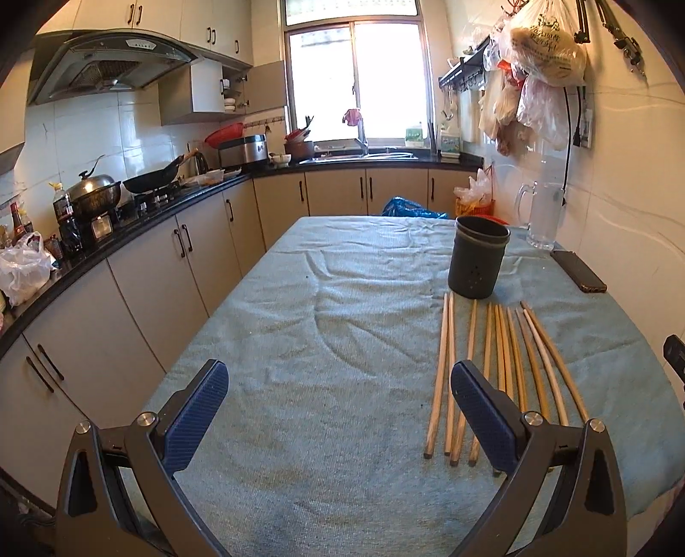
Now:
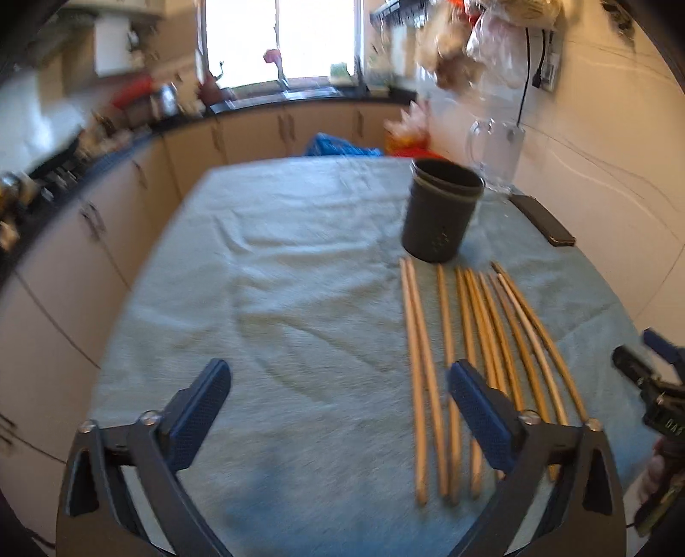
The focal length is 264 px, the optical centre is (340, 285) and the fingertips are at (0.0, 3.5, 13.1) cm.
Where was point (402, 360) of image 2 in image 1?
[433, 357]
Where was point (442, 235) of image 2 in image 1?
[475, 274]
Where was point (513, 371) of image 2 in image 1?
[521, 379]
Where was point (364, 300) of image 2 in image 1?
[412, 317]
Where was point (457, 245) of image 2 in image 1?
[491, 286]
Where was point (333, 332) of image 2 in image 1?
[385, 333]
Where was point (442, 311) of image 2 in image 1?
[470, 331]
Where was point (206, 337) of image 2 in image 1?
[290, 325]
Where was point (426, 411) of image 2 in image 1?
[443, 393]
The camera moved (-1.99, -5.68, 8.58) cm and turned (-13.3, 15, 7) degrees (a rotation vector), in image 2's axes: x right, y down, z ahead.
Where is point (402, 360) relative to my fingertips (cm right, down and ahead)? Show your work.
Same point in image 1: (433, 357)
Lens distortion: small
With the camera's turn undone = (433, 357) rotated by (13.3, -15, -7) degrees = (362, 285)
Disparity in y = 285 - 360 = -75 px
Pixels from centre = 285 - 285 = 0 px
Depth = (focal length · move down - pixels from centre · move ahead) / disparity = (264 · (-5.68) - 0 · 8.58) / (-75) = (-1499.52 - 0) / (-75) = -1499.52 / (-75) = 20.0 cm
Right of the camera ≈ 4.9 cm
Down from the camera ≈ 5.9 cm
Offset = (right, down, depth) - fingertips = (4.9, 5.9, 20.0) - (0.0, 3.5, 13.1) = (4.9, 2.4, 6.9) cm
Between the fingers? no
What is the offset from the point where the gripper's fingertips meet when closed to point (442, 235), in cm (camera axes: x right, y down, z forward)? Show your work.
Same point in image 1: (475, 274)
Lens distortion: too large to triangulate
Estimated depth ≈ 26.3 cm
Right of the camera ≈ 10.8 cm
Down from the camera ≈ -5.4 cm
Offset = (right, down, depth) - fingertips = (10.8, -5.4, 26.3) - (0.0, 3.5, 13.1) = (10.8, -8.9, 13.2) cm
Between the fingers? no
